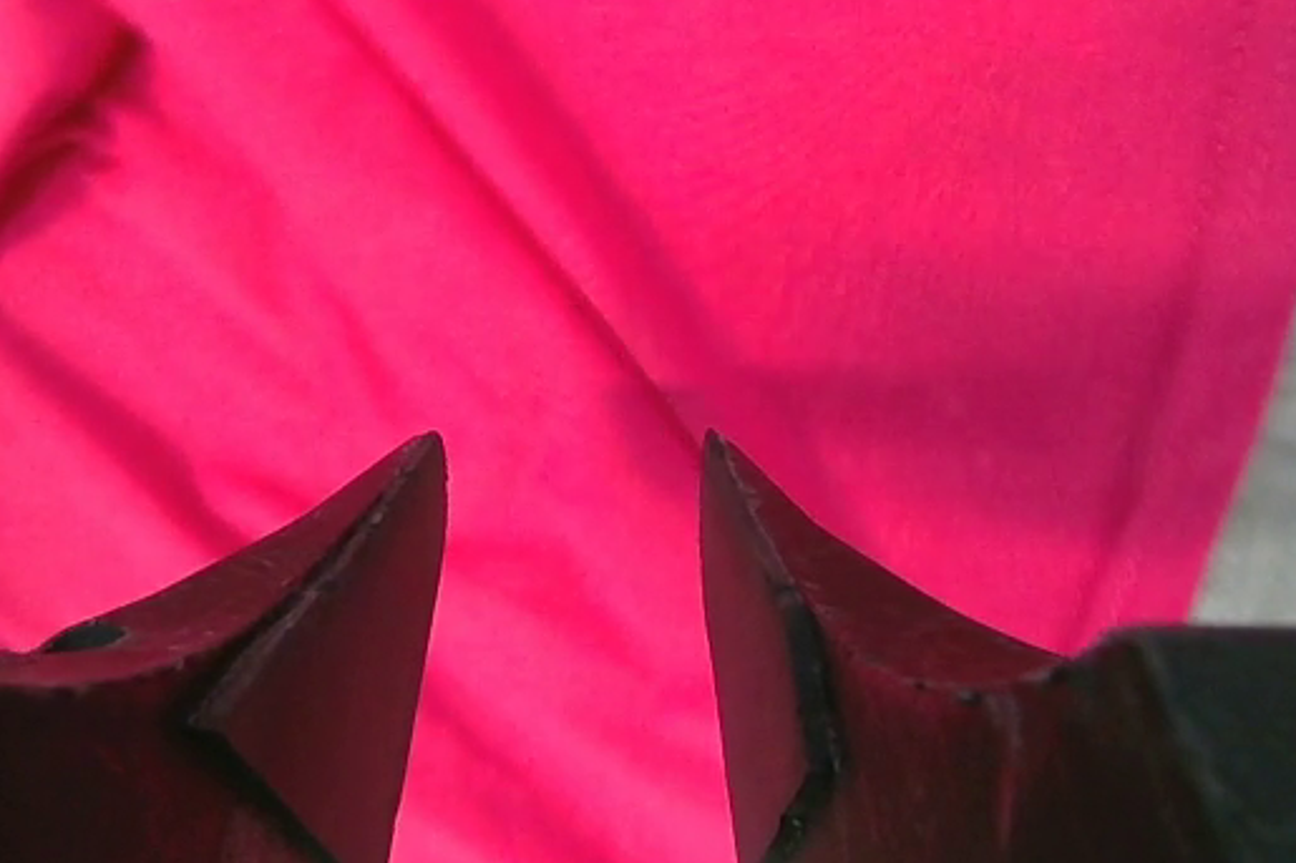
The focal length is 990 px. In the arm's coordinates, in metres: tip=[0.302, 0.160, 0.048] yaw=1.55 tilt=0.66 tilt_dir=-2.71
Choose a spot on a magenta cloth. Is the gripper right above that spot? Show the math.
Magenta cloth: at (273, 106)
Where the gripper would land: (640, 387)
Offset right in the picture ≈ -0.070 m
Offset up in the picture ≈ 0.050 m
Picture right, in the arm's axes = (cos(yaw), sin(yaw)) = (cos(1.55), sin(1.55)) = (0.021, 1.000)
Picture up, in the arm's axes = (-sin(yaw), cos(yaw)) = (-1.000, 0.021)
Move = offset right × picture right + offset up × picture up = -0.070 × (0.021, 1.000) + 0.050 × (-1.000, 0.021) = (-0.051, -0.069) m
Target = tip + move = (0.302, 0.160) + (-0.051, -0.069) = (0.251, 0.091) m
Length of the move = √((-0.051)² + (-0.069)²) = 0.086 m
Lined up (within 0.02 m)? 0.086 ≥ 0.02, so no
